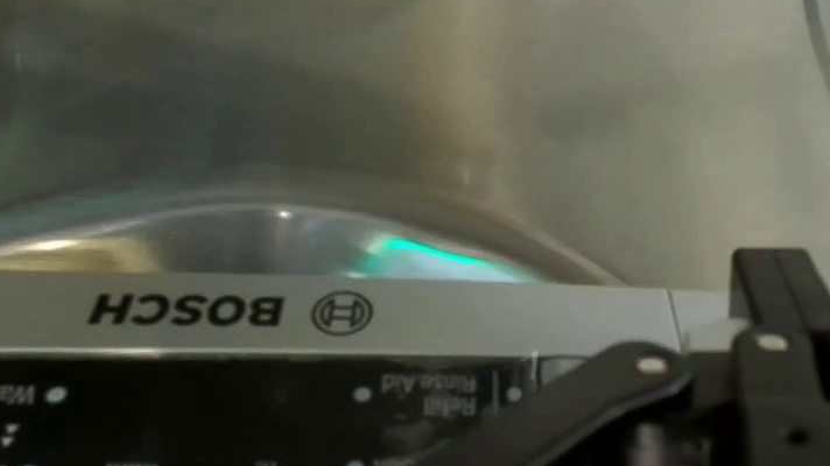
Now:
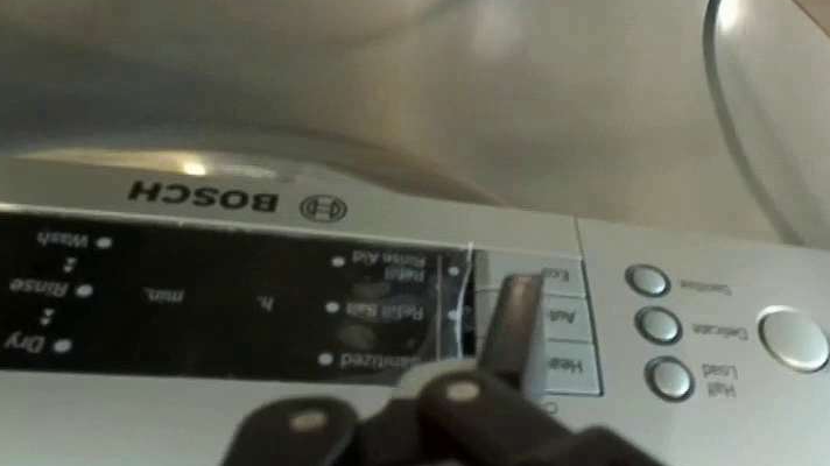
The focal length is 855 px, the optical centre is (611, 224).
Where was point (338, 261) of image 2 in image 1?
[363, 394]
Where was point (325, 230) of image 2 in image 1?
[345, 346]
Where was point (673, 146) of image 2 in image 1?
[779, 139]
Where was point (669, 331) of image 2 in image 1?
hidden
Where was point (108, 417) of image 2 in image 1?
out of view
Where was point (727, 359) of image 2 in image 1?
out of view
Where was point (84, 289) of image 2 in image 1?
out of view
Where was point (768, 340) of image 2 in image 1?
out of view
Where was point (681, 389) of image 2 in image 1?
out of view
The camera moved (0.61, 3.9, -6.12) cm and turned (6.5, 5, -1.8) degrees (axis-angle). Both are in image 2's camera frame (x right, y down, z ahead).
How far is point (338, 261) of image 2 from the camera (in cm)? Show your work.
Same point in image 1: (363, 394)
Lens distortion: small
With the camera's turn undone = (363, 394) rotated by (-6.5, -5, 1.8) degrees = (264, 495)
Disparity in y = 495 - 261 = 234 px
Pixels from centre = 495 - 224 = 271 px
Depth = (focal length · move down - pixels from centre · move ahead) / disparity = (855 · 3.9 - 271 · (-6.12)) / 234 = (3334.5 - (-1658.52)) / 234 = 4993.02 / 234 = 21.3 cm
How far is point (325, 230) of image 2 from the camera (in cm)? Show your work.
Same point in image 1: (345, 346)
Lens distortion: small
With the camera's turn undone = (345, 346) rotated by (-6.5, -5, 1.8) degrees = (248, 443)
Disparity in y = 443 - 230 = 213 px
Pixels from centre = 443 - 224 = 219 px
Depth = (focal length · move down - pixels from centre · move ahead) / disparity = (855 · 3.9 - 219 · (-6.12)) / 213 = (3334.5 - (-1340.28)) / 213 = 4674.78 / 213 = 21.9 cm
